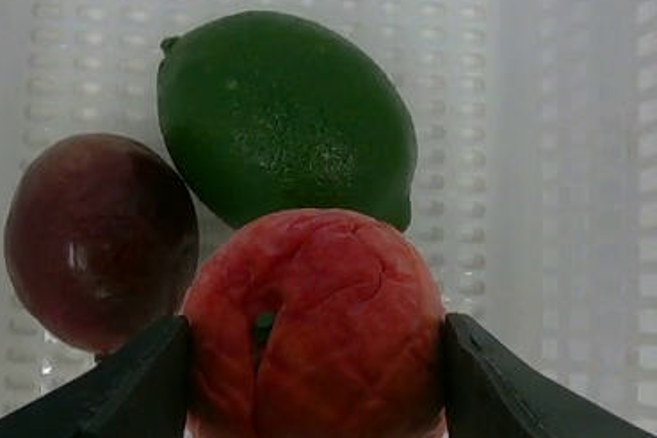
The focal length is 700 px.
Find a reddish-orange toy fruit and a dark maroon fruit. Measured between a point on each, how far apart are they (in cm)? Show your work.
Reddish-orange toy fruit: at (316, 348), depth ≈ 12.6 cm
Dark maroon fruit: at (100, 243), depth ≈ 19.2 cm
Difference in the image plane ≈ 6.2 cm
Depth difference = 19.2 - 12.6 = 6.6 cm
Distance = sqrt(difference in the image plane^2 + depth difference^2) = sqrt(6.2^2 + 6.6^2) = 9.1 cm
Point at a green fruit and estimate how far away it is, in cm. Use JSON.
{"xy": [289, 116], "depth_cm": 18.8}
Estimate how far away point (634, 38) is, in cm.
21.9
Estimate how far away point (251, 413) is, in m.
0.13
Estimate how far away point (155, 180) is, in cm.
20.4
